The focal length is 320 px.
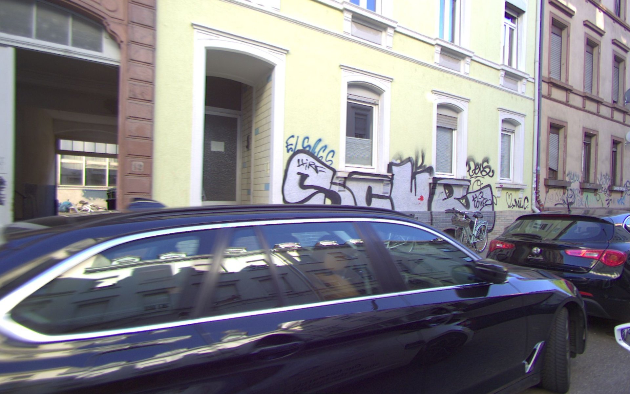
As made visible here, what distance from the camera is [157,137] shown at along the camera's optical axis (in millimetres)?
4925

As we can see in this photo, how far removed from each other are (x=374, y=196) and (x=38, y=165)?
38.6 feet

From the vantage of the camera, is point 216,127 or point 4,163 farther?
point 216,127

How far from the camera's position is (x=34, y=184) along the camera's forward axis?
1072 cm

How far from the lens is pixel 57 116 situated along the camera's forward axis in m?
12.7

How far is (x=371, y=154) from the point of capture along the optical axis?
7.26m

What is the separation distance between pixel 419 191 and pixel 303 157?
3183 millimetres

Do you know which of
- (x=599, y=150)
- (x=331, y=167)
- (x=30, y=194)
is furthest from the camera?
(x=599, y=150)

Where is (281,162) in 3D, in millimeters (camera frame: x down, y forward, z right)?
(-653, 5888, -664)

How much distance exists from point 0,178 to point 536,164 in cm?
1298

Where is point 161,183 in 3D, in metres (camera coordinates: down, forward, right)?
(-0.23, 4.94, -2.38)

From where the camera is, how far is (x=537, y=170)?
34.7 ft

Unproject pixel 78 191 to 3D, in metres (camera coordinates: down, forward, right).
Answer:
(-0.45, 19.17, -14.14)

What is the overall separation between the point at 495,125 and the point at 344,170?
5.57 meters

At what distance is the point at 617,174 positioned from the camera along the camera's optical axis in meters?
13.8

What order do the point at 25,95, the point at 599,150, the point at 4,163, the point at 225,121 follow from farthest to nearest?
the point at 599,150, the point at 25,95, the point at 225,121, the point at 4,163

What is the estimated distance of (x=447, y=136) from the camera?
8714mm

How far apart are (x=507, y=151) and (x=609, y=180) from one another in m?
7.80

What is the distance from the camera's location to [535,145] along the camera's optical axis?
10.3 m

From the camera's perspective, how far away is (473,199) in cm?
885

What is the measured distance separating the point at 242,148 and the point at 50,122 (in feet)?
33.7

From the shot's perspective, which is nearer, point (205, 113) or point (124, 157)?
point (124, 157)

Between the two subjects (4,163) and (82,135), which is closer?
(4,163)
